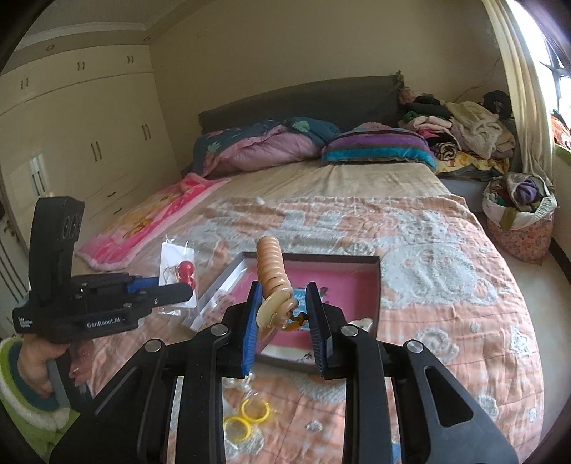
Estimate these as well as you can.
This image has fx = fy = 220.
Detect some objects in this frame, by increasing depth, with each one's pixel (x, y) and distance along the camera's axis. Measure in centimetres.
- pink box: [352, 284]; 38.2 cm
- pink blanket: [115, 247]; 76.2 cm

